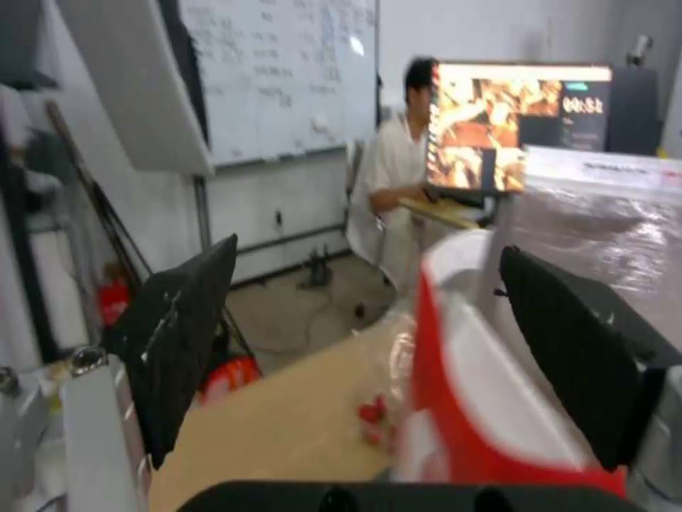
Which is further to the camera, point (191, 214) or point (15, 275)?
point (191, 214)

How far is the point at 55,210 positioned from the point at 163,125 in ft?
1.790

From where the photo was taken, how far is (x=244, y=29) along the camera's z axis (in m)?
2.457

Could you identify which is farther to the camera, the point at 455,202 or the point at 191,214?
the point at 191,214

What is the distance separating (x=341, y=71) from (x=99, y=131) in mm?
1836

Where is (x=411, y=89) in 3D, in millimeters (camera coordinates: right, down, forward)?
(403, -702, 1911)

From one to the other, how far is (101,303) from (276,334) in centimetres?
110.7

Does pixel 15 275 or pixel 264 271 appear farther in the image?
pixel 264 271

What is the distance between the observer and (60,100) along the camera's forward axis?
213.5cm

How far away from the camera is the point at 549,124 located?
4.011 ft

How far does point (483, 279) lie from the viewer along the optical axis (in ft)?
1.190

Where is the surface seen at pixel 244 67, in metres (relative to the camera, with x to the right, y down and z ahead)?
(-0.686, -1.040, 2.510)

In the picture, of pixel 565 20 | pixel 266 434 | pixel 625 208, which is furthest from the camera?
pixel 565 20

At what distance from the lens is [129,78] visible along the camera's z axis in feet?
4.327

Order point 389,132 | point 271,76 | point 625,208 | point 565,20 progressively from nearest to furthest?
point 625,208
point 389,132
point 271,76
point 565,20

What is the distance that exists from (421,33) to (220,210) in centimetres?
227.3

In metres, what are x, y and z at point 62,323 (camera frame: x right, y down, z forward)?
(-1.120, 0.199, 1.384)

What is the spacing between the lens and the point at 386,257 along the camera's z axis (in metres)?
1.964

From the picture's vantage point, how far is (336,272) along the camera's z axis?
3.329 metres

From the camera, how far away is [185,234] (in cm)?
272.4

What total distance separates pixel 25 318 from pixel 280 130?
6.670 feet

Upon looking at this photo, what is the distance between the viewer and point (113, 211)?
2243 millimetres

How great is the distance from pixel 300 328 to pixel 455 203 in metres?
1.399
